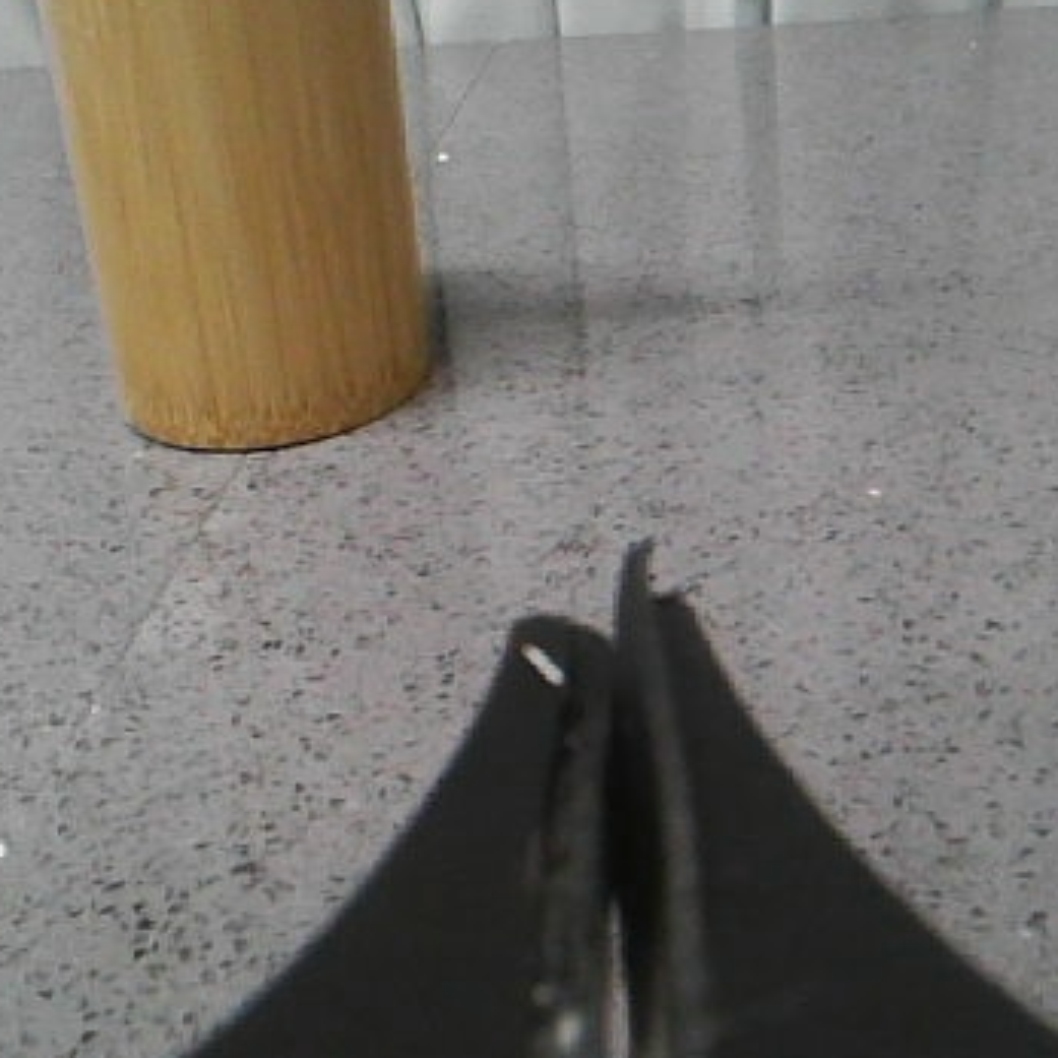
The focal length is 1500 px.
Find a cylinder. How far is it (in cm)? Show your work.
Pixel: (236, 160)
Endpoints: (74, 176), (404, 133)
Apparent size = sqrt((404 - 74)**2 + (176 - 133)**2) = 333 px
Real size ~ 7.8 cm
Distance = focal length * real size / apparent size = 1500 * 7.8 / 333 = 35.1 cm
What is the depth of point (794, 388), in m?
0.38
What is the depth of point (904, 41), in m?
0.70
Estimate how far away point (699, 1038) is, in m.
0.06
